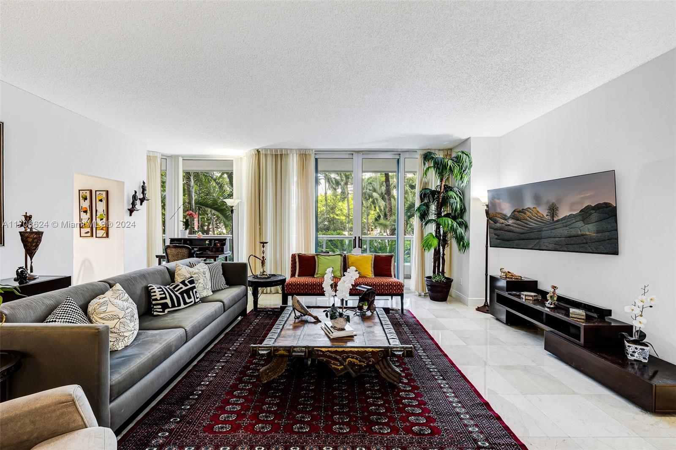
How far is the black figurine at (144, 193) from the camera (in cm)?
576.2
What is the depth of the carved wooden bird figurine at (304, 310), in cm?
335.5
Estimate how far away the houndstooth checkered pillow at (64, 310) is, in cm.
222.5
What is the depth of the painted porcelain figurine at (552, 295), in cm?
369.7
